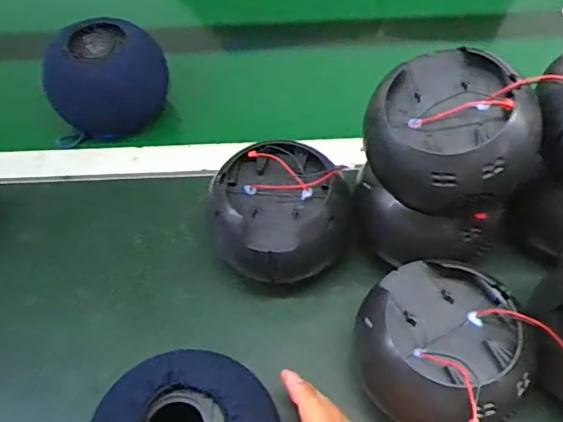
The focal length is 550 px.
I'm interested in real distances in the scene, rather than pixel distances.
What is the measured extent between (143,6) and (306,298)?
0.929 meters

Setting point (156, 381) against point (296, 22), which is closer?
point (156, 381)

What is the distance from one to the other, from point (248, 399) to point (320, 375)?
0.137 metres

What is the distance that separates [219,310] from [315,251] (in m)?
0.109

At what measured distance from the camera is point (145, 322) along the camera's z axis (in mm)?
530

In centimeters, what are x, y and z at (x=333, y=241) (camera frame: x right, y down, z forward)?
(4.9, 2.9, 52.2)

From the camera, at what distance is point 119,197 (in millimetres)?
602

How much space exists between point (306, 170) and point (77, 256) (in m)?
0.255

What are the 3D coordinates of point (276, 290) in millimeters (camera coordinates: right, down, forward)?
(-5, 76, 528)

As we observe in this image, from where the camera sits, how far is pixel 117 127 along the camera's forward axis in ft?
2.442

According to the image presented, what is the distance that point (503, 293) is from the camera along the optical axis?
41.5 cm

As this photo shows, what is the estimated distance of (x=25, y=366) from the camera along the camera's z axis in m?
0.517

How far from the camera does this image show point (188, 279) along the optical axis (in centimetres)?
54.9

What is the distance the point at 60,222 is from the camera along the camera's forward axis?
589 millimetres

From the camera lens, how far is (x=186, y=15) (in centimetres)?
136.4

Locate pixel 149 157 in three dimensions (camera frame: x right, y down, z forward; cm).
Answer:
(-15.1, -6.1, 63.2)

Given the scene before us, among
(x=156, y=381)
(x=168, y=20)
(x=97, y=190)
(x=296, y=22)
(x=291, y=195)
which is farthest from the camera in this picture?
(x=168, y=20)

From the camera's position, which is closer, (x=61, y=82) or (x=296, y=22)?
(x=61, y=82)

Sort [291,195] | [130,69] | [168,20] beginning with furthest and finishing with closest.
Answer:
[168,20] → [130,69] → [291,195]

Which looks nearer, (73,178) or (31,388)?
(31,388)

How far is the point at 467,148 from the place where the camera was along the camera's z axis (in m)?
0.395

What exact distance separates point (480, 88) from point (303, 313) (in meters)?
0.251

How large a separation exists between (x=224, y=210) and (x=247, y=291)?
0.314 ft
